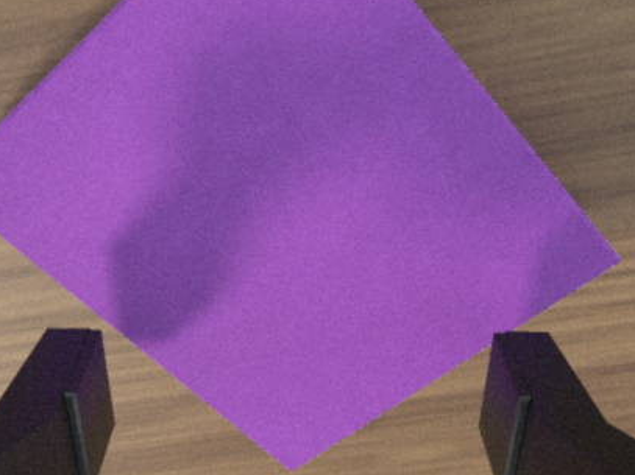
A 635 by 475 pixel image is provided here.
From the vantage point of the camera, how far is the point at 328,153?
124 millimetres

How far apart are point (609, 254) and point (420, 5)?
0.059 m

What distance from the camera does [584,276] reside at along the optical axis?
139 millimetres

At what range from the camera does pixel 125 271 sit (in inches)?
5.33

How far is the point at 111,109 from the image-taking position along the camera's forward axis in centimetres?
11.9

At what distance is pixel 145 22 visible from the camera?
0.112 m

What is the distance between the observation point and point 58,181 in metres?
0.125

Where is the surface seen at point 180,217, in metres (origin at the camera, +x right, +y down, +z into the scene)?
(-0.026, -0.004, 0.130)

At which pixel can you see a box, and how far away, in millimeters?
[281, 176], 126 millimeters

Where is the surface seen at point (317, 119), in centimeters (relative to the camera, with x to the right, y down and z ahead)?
(0.0, -2.1, 12.1)

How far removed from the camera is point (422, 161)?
0.125 metres

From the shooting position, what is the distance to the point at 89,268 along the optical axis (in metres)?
0.135
